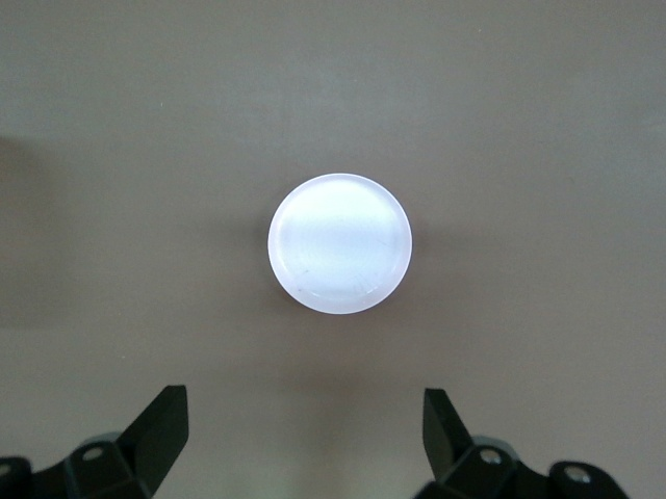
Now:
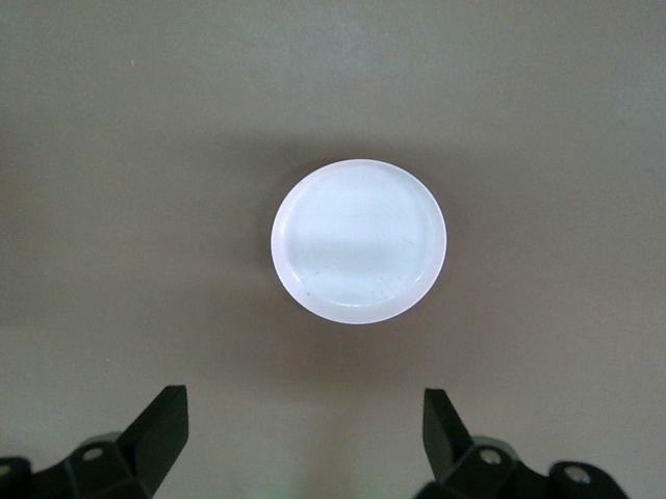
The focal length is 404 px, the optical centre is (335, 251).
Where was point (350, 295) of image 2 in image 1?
[334, 290]
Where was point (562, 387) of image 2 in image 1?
[526, 373]
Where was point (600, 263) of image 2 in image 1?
[543, 257]
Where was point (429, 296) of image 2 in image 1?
[402, 290]
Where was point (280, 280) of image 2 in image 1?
[276, 277]
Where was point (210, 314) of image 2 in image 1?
[215, 312]
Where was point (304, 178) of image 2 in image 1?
[295, 189]
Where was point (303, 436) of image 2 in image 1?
[297, 429]
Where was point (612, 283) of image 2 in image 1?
[555, 274]
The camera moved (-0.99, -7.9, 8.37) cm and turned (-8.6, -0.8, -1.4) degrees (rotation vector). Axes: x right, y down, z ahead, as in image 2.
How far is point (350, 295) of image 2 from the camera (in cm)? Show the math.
Same point in image 1: (334, 290)
Lens distortion: small
Corrected for the turn = (334, 290) rotated by (8.6, 0.8, 1.4) degrees = (339, 229)
Parallax in y = 229 - 295 = -66 px
Pixels from centre = 229 - 251 = -22 px
Depth = (focal length * move down - pixels from centre * move ahead) / parallax = (404 * (-7.9) - (-22) * 8.37) / (-66) = (-3191.6 - (-184.14)) / (-66) = -3007.46 / (-66) = 45.6 cm
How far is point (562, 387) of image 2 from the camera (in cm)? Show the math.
Same point in image 1: (526, 373)
Lens distortion: small
Corrected for the turn = (526, 373) rotated by (8.6, 0.8, 1.4) degrees = (524, 314)
Parallax in y = 314 - 387 = -73 px
Pixels from centre = 314 - 251 = 63 px
Depth = (focal length * move down - pixels from centre * move ahead) / parallax = (404 * (-7.9) - 63 * 8.37) / (-73) = (-3191.6 - 527.31) / (-73) = -3718.91 / (-73) = 50.9 cm
